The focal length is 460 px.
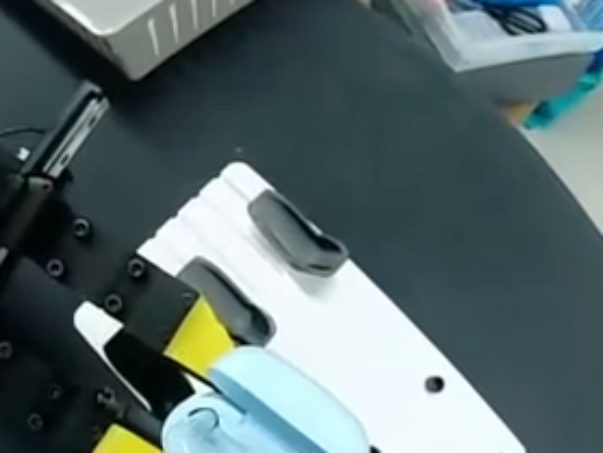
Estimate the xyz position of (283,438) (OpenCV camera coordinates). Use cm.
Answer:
(-0.3, 5.4, 10.9)

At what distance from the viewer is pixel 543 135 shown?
1284mm

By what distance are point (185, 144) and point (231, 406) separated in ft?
0.816

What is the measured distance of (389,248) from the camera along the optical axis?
315 millimetres

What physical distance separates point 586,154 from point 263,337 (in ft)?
4.823

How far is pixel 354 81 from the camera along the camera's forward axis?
0.359m

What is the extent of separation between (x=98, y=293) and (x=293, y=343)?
0.178 metres

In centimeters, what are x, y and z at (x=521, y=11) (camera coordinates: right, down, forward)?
(32.7, -31.0, 55.1)

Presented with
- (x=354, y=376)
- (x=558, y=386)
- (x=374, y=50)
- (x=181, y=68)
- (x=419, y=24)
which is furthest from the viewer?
(x=419, y=24)

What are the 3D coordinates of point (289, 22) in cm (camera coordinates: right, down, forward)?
(-0.3, -17.9, 37.4)

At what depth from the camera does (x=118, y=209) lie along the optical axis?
30.5 centimetres

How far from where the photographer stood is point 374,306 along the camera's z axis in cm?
29.2

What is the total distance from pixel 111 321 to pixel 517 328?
0.288m

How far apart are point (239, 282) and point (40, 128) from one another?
20.8 centimetres

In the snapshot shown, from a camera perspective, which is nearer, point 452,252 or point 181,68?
point 452,252

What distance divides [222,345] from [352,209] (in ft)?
0.696

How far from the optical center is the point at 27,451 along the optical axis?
0.243 m

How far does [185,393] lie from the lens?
0.774 feet

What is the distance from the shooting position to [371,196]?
326mm

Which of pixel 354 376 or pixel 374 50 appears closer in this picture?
pixel 354 376

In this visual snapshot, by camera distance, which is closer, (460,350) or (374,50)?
(460,350)

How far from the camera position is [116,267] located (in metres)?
0.121

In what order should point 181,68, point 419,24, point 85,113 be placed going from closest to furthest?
point 85,113, point 181,68, point 419,24
